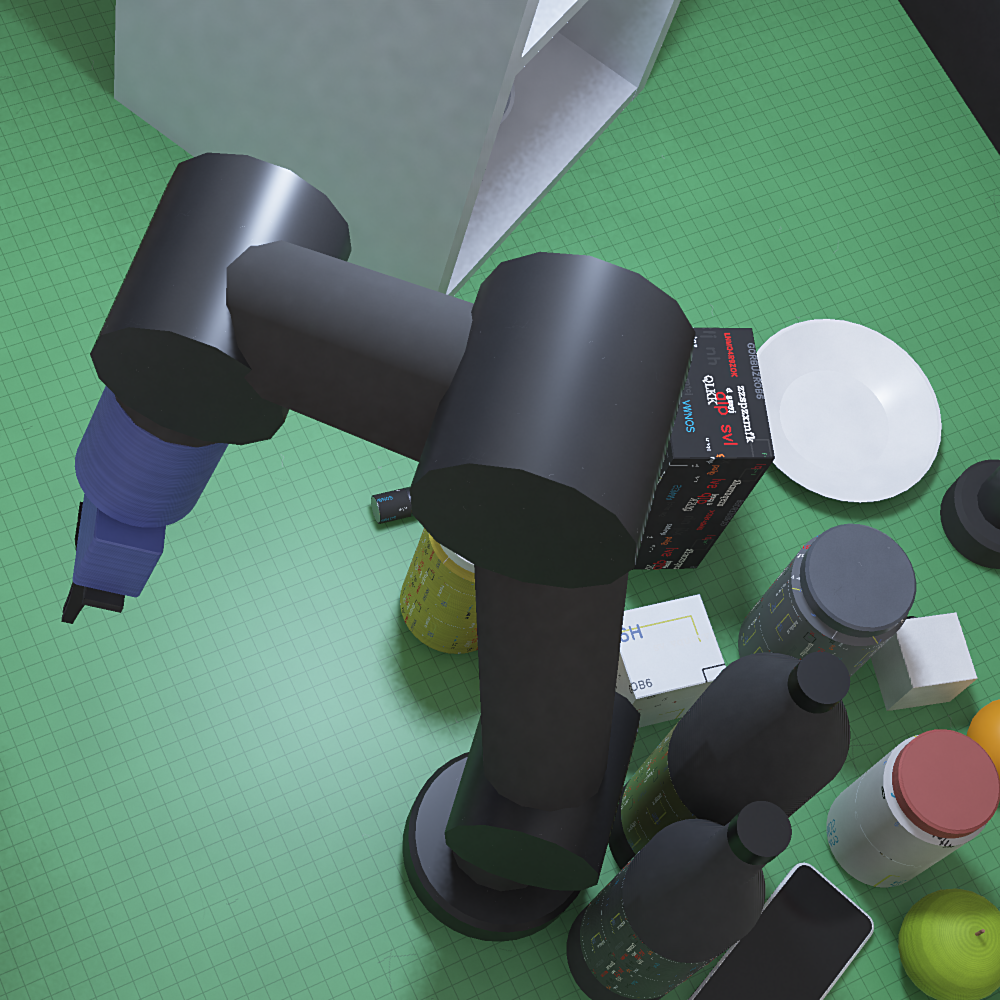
How distant is the jar seen at column 834, row 598 from the bottle seen at column 676, row 905? (in feet) A rough figure will do. Number only. Answer: 1
Distance of the plate seen at column 847, row 410 from the lens? (in feet) A rough figure will do. Number only. Answer: 5
Which is at a greater distance from the camera, the bottle seen at column 676, row 905 or the jar seen at column 834, row 598? Answer: jar
Tell me the distance between the camera and the point at column 697, row 969. (in feet) A rough figure will do. Number only. Answer: 4
